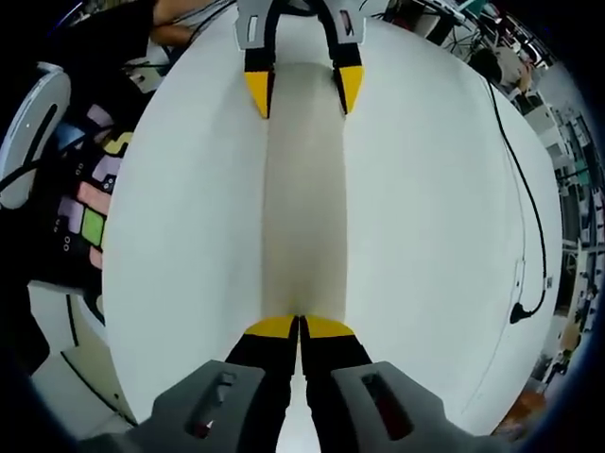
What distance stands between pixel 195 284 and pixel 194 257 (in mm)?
23

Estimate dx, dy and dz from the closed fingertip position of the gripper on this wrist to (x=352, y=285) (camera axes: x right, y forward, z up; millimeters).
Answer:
(32, 25, 7)

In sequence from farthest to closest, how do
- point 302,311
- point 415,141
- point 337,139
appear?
point 415,141 > point 337,139 > point 302,311

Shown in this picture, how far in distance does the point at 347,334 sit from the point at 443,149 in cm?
22.1

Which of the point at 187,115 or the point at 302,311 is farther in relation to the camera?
the point at 187,115

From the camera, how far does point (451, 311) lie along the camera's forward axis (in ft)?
0.50

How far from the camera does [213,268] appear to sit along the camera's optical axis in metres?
0.15

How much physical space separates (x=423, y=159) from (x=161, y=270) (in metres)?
0.28

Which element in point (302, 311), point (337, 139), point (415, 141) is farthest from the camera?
point (415, 141)

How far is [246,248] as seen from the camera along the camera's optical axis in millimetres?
152

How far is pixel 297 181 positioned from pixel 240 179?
0.177ft

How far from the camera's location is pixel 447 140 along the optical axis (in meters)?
0.18

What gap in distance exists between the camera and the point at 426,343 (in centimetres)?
14.8

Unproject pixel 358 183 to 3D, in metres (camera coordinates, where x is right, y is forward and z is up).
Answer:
(0.051, 0.163, 0.036)

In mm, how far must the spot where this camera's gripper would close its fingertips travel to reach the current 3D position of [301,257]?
36

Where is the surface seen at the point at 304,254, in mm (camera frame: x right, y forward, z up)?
(4, 128, -19)

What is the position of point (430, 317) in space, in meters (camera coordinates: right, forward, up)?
(0.131, 0.152, -0.092)

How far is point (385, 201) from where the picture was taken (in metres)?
0.16

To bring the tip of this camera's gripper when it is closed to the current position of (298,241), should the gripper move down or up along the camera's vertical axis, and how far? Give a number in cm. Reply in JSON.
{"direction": "up", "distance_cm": 4.5}

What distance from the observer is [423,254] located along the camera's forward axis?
0.520 feet

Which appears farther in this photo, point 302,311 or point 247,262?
point 247,262

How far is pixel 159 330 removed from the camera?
0.454 ft

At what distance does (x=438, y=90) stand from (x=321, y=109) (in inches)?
8.67

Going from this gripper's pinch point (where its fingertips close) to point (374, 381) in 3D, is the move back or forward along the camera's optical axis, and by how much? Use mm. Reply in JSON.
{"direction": "back", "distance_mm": 80}

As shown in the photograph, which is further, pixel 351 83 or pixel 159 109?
pixel 159 109

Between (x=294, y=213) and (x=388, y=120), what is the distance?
14.8 centimetres

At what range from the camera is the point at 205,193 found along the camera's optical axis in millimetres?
156
